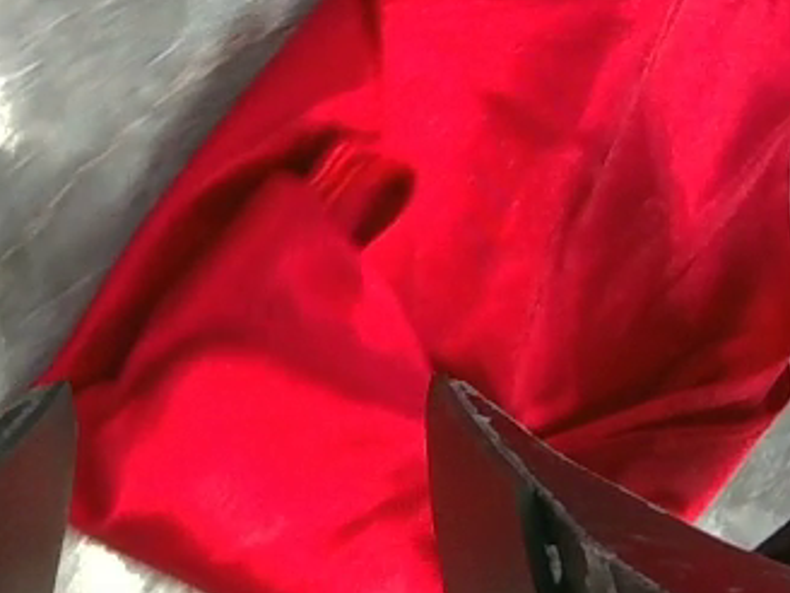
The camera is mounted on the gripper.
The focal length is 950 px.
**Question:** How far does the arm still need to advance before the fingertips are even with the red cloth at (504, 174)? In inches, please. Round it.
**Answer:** 3 in

